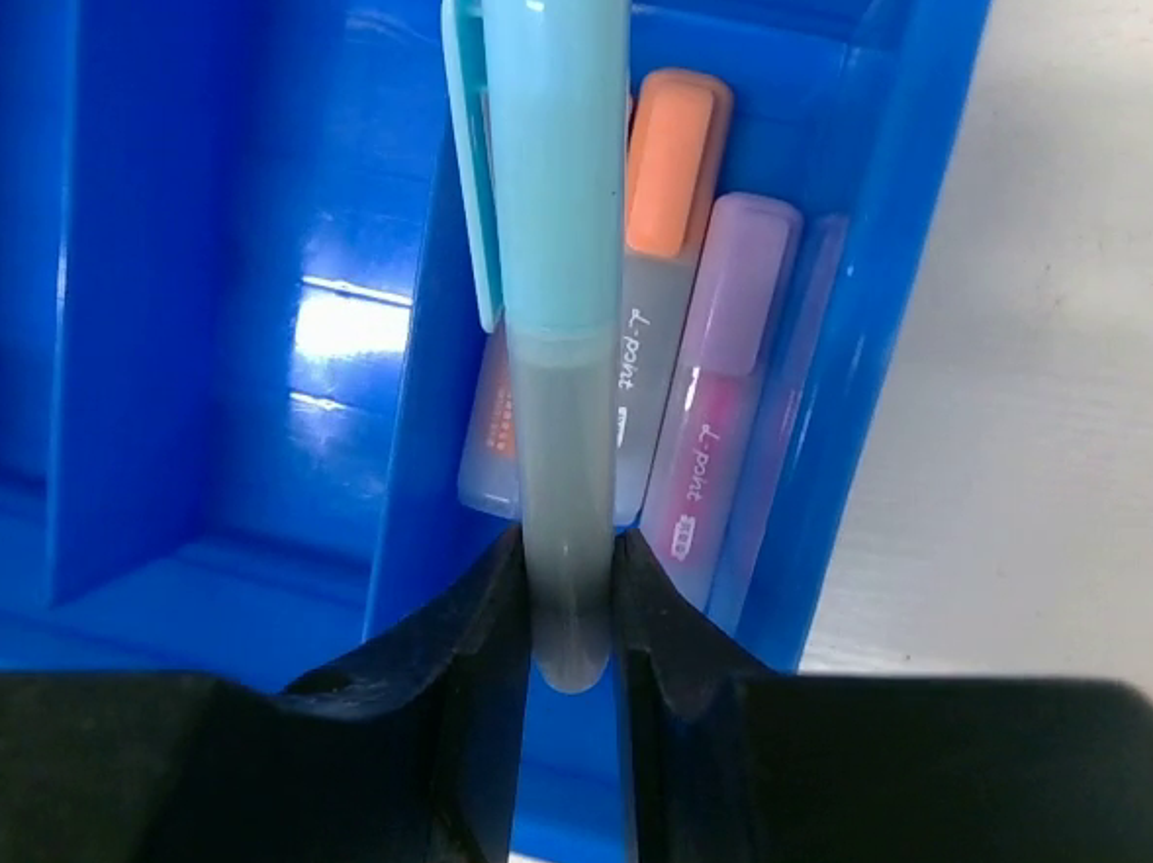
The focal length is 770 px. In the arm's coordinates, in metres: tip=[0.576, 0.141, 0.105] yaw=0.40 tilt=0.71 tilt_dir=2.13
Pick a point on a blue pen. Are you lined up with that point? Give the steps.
Blue pen: at (539, 53)
Going straight down, the gripper lands at: (572, 543)
Error right in the picture ≈ 0.009 m (measured parallel to the ground, though from here the point appears left of the landing spot)
Error up in the picture ≈ 0.069 m
Picture right, in the arm's axes = (cos(yaw), sin(yaw)) = (cos(0.40), sin(0.40)) = (0.921, 0.389)
Picture up, in the arm's axes = (-sin(yaw), cos(yaw)) = (-0.389, 0.921)
Move = error right * picture right + error up * picture up = 0.009 * (0.921, 0.389) + 0.069 * (-0.389, 0.921) = (-0.019, 0.067) m
Target = tip + move = (0.576, 0.141) + (-0.019, 0.067) = (0.557, 0.208) m
Distance to move = sqrt((-0.019)^2 + 0.067^2) = 0.070 m
Lined up (within 0.02 m)? 0.070 >= 0.02, so no
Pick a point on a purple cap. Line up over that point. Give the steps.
Purple cap: at (752, 233)
Going straight down, the gripper lands at: (572, 543)
Error right in the picture ≈ 0.034 m
Error up in the picture ≈ 0.063 m
Picture right, in the arm's axes = (cos(yaw), sin(yaw)) = (cos(0.40), sin(0.40)) = (0.921, 0.389)
Picture up, in the arm's axes = (-sin(yaw), cos(yaw)) = (-0.389, 0.921)
Move = error right * picture right + error up * picture up = 0.034 * (0.921, 0.389) + 0.063 * (-0.389, 0.921) = (0.007, 0.071) m
Target = tip + move = (0.576, 0.141) + (0.007, 0.071) = (0.583, 0.212) m
Distance to move = sqrt(0.007^2 + 0.071^2) = 0.071 m
Already lined up (within 0.02 m)? 0.071 >= 0.02, so no
